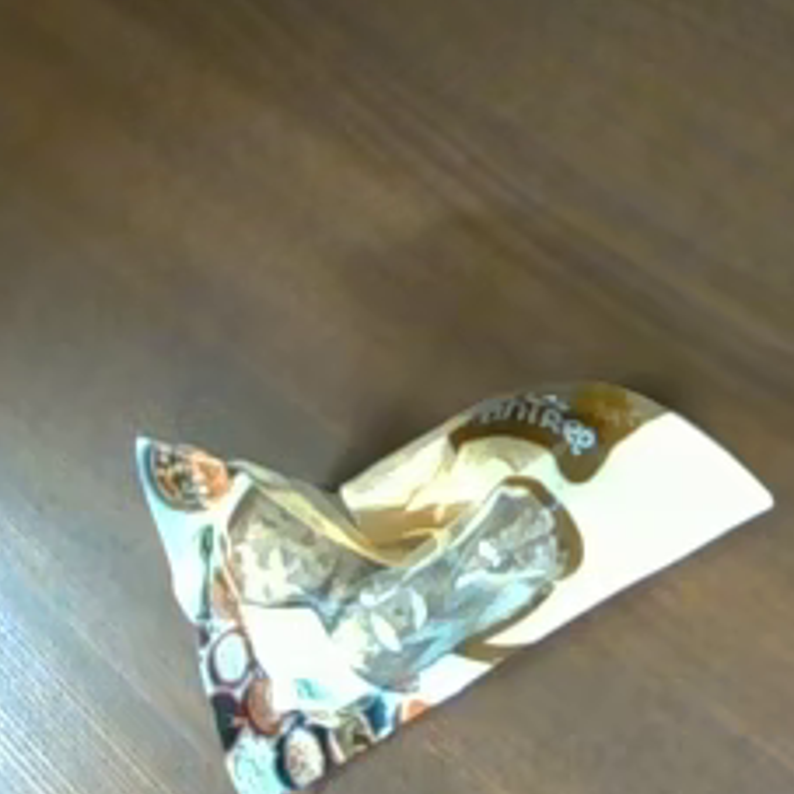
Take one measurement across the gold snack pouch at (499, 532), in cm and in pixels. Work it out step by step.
True span ≈ 19.6 cm
Opposite edges: (195, 626), (734, 461)
Apparent span = √((734 − 195)² + (626 − 461)²) = 564 px
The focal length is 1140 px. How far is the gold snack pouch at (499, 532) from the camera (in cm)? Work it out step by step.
Depth = focal length × true span / apparent span = 1140 × 19.6 / 564 = 39.6 cm
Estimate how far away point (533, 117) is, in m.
0.476
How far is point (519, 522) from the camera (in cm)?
39.2
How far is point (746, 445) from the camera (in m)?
0.420
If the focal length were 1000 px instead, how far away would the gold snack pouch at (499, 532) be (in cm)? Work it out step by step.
Depth = focal length × true span / apparent span = 1000 × 19.6 / 564 = 34.8 cm
